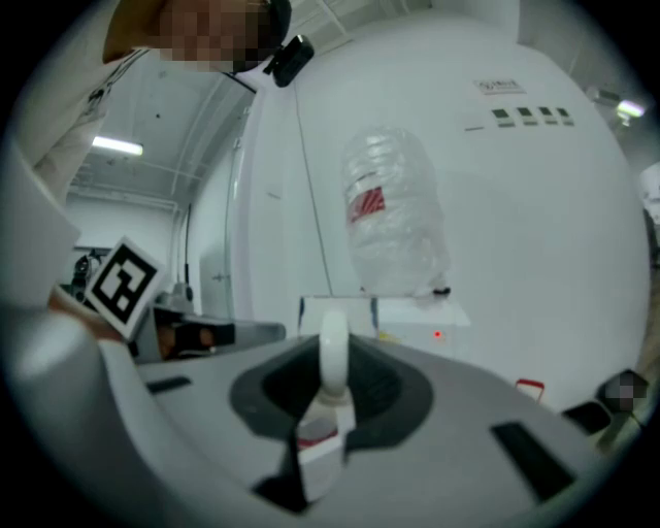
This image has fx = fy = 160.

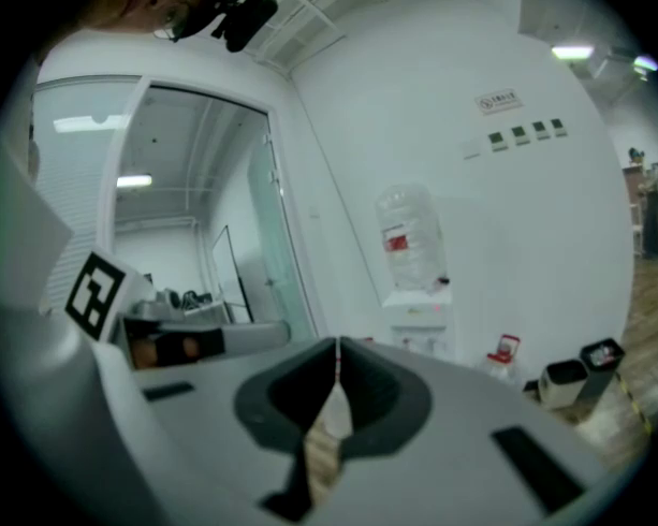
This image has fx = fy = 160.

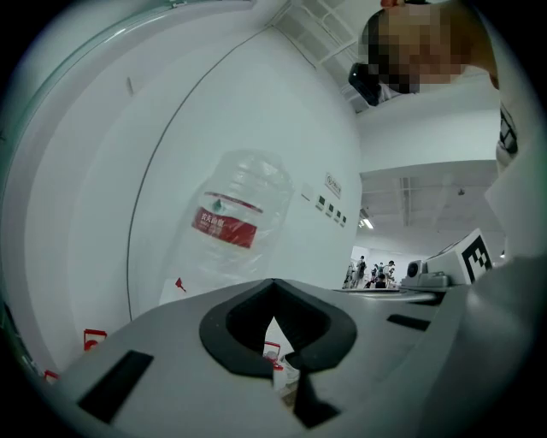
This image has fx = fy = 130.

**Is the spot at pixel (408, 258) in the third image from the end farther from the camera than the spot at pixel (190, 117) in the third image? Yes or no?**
No.

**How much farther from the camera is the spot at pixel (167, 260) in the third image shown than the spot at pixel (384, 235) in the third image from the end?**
2.2 in.

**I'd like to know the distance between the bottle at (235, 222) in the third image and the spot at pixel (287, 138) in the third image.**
24.6 in.

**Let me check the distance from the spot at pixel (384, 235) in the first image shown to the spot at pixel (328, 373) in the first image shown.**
10.7 in.

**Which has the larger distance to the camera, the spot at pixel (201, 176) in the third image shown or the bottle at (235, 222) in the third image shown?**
The spot at pixel (201, 176) in the third image shown.

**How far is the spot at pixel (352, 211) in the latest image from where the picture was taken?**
46.0 in.

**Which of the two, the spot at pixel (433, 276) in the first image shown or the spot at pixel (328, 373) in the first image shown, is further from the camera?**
The spot at pixel (433, 276) in the first image shown.

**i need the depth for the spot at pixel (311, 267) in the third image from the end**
27.3 in.

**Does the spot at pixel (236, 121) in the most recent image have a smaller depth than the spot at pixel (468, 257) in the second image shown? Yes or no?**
Yes.

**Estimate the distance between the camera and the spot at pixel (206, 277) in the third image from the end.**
66.8 in.

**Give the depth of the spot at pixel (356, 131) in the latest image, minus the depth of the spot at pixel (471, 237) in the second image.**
30.7 in.

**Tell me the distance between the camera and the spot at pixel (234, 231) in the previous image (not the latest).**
90.0 in.

